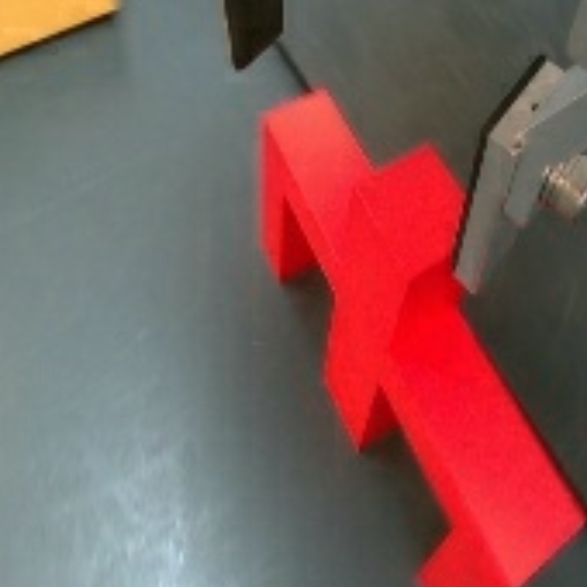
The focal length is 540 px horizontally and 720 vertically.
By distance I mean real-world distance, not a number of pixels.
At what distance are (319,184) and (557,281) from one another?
4.33 inches

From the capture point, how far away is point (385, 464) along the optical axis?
0.23 m

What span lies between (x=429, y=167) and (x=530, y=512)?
0.273 ft

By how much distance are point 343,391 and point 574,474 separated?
100mm

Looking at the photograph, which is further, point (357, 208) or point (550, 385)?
point (550, 385)

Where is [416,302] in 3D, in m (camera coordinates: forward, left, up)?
(0.161, -0.037, -0.002)

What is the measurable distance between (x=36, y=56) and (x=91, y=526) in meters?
0.22

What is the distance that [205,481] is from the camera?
0.740ft

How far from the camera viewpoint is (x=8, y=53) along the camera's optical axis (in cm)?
32.2

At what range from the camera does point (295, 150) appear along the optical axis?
0.21 m

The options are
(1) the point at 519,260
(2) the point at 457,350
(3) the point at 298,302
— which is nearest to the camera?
(2) the point at 457,350

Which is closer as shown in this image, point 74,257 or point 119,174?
point 74,257

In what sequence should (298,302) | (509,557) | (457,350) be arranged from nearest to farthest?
1. (509,557)
2. (457,350)
3. (298,302)

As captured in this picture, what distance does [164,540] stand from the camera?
216 millimetres

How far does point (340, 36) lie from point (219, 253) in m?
0.12

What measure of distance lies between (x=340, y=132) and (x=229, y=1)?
0.07 metres

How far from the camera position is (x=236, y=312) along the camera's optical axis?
258mm

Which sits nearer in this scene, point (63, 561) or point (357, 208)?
point (357, 208)

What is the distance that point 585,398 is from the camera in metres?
0.22

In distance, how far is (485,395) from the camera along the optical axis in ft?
0.56

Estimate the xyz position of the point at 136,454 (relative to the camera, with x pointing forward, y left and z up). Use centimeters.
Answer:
(22.9, 6.4, -4.9)

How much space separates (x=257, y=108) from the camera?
0.31 metres

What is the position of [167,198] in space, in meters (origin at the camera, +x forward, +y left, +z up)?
(0.284, 0.066, 0.038)
